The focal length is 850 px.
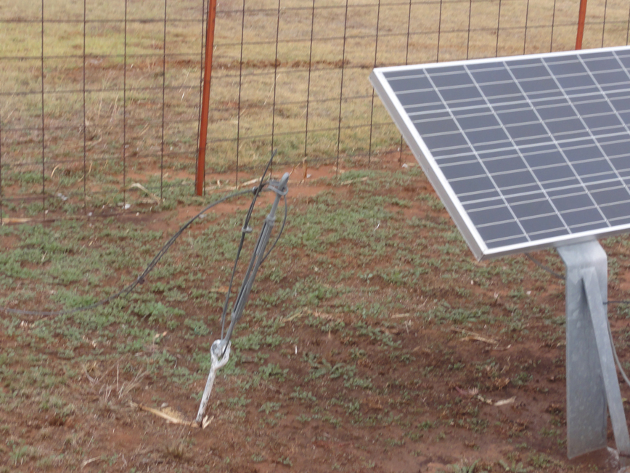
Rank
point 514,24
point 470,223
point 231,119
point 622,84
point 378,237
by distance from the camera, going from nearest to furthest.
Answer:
point 470,223 < point 622,84 < point 378,237 < point 231,119 < point 514,24

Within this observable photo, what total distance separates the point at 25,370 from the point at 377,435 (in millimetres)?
1796

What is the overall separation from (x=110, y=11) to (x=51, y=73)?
10.6 ft

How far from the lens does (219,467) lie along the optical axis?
143 inches

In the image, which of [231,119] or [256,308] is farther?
[231,119]

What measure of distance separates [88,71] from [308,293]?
5.46m

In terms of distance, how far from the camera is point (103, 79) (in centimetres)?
934

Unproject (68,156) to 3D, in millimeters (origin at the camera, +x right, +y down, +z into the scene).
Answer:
(-2133, -691, 7334)

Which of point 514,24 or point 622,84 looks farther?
point 514,24

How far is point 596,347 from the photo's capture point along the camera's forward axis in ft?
12.4

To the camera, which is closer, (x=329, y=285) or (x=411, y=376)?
(x=411, y=376)

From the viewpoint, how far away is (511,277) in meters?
5.71

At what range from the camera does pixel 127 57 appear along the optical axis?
983 centimetres

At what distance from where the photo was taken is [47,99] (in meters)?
8.72

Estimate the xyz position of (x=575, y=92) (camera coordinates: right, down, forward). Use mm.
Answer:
(1277, -706, 4153)

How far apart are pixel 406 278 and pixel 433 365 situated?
3.33 feet

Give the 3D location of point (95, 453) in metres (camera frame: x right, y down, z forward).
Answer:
(-0.94, 0.93, 3.66)

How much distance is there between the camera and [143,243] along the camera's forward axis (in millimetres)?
5896

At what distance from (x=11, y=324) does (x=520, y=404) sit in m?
2.79

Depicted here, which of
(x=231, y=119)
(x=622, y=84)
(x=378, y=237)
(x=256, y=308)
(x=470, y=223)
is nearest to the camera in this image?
(x=470, y=223)

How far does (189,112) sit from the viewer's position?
8630mm

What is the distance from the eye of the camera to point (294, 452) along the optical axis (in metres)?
3.81

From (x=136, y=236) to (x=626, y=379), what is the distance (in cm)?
351
